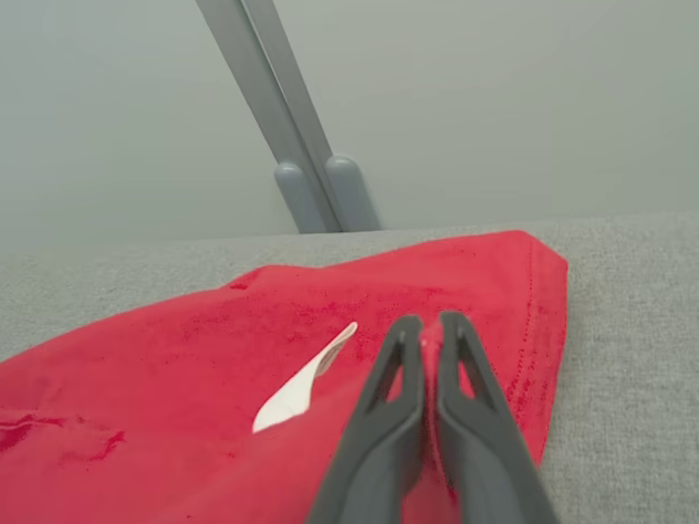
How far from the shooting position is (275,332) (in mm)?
232

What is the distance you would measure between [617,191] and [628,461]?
479mm

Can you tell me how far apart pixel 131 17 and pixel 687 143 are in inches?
22.90

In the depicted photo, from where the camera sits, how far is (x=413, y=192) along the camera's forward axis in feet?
2.151

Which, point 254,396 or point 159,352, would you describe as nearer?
point 254,396

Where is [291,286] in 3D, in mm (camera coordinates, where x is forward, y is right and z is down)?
(240, -25, 11)

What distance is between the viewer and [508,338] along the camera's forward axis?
0.639 ft

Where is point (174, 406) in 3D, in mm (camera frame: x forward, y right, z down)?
(226, -70, 59)

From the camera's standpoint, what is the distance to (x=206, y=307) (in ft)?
0.814

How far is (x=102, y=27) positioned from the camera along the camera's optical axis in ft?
1.995

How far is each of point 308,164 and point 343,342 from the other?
1.576ft

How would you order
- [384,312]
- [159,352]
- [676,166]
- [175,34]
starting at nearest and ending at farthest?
[384,312], [159,352], [676,166], [175,34]

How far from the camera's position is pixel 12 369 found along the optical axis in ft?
0.878

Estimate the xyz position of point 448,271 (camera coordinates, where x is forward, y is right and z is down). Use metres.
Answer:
(0.232, 0.043, 0.004)

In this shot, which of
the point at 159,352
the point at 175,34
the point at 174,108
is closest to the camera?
the point at 159,352

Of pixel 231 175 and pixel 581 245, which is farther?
pixel 231 175

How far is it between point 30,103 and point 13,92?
21 millimetres

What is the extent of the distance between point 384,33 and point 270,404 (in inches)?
16.73

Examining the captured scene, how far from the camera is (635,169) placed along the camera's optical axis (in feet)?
1.822

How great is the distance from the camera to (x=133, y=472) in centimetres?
20.1

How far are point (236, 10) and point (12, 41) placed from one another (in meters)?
0.280

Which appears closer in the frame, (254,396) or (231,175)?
(254,396)

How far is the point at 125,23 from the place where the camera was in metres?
0.599
